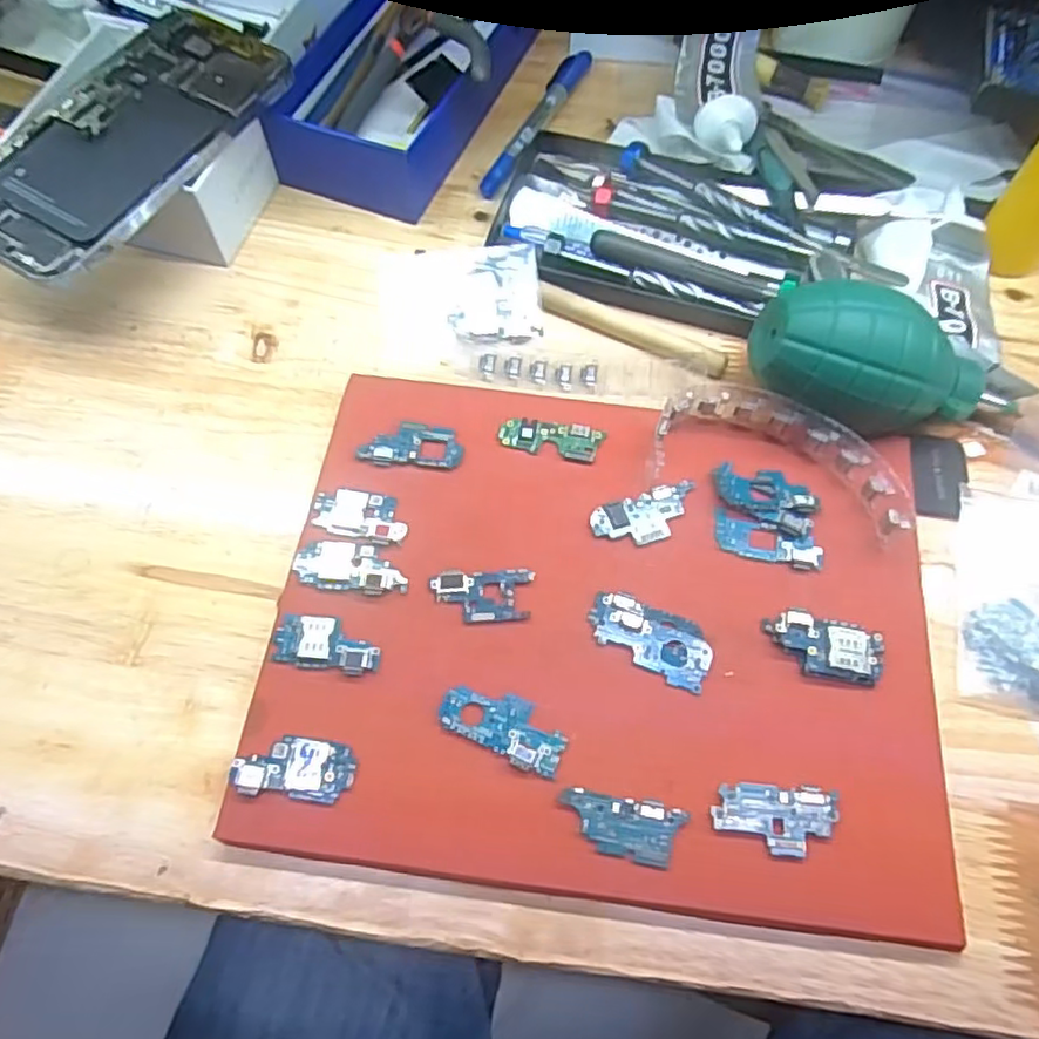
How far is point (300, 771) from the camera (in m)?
0.248
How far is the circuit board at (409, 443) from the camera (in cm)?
30.8
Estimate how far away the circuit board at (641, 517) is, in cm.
29.7
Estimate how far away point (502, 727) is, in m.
0.257
